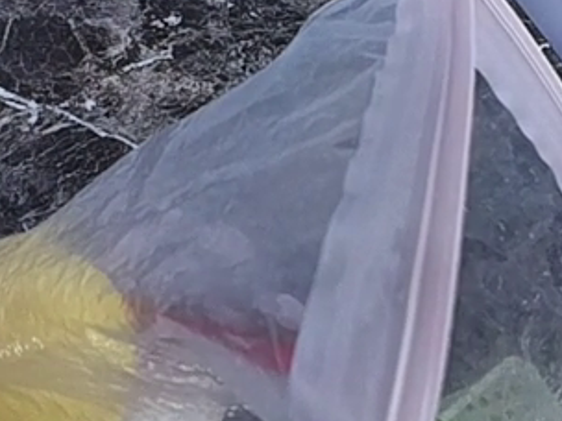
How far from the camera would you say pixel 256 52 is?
50.2 cm

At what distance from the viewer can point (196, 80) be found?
46.7 centimetres

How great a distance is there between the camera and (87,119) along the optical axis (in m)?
0.41

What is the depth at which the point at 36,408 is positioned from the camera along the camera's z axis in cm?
22.3

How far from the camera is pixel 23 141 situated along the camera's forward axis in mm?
390

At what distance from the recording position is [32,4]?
43.6 centimetres

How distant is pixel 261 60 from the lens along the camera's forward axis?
500 mm
